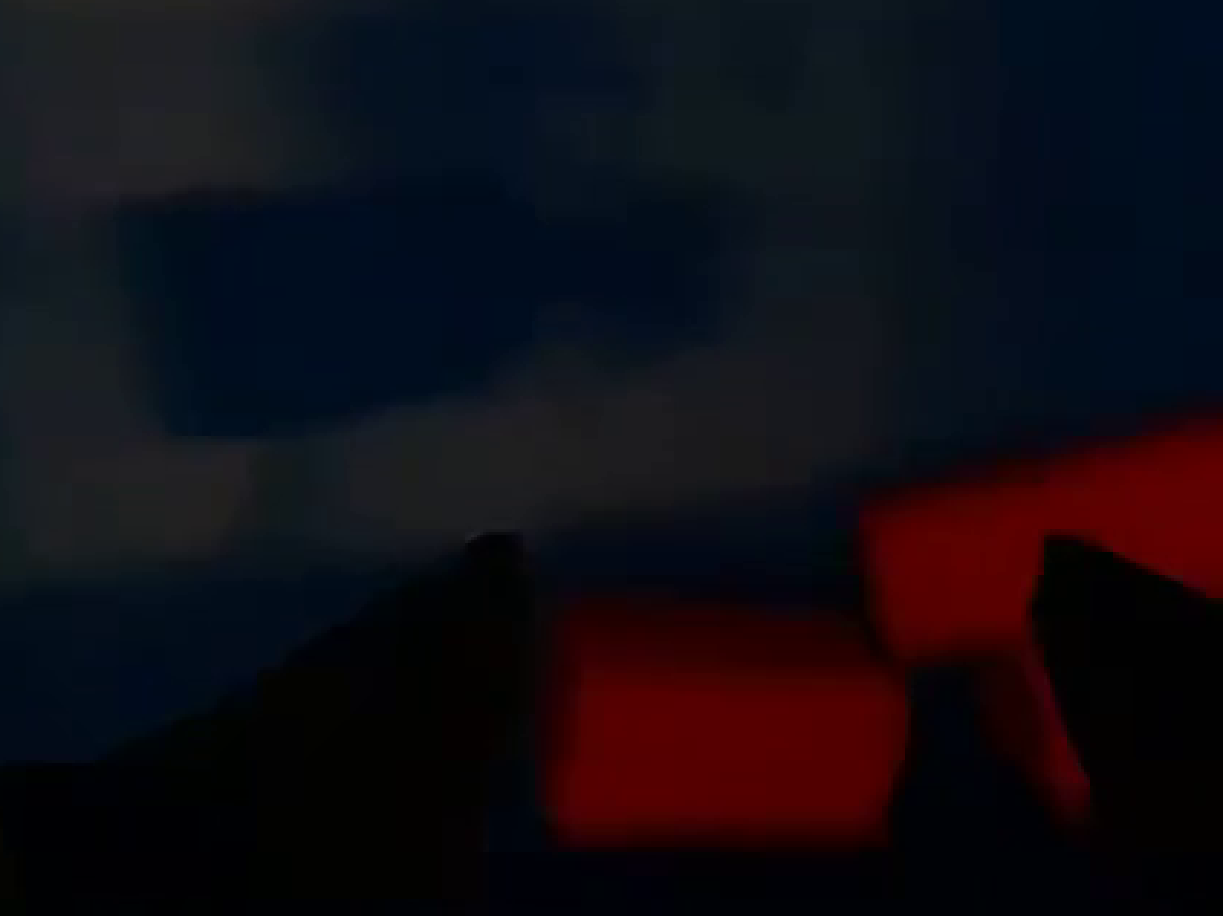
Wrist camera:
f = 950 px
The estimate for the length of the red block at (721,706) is 2.6 inches.
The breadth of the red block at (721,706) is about 1.7 inches.
